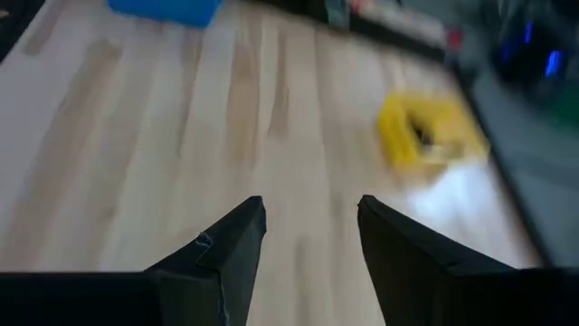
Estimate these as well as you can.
1. how much left or right till im lined up with the yellow basket at pixel (431, 135)
Roughly is fine.
right 22 centimetres
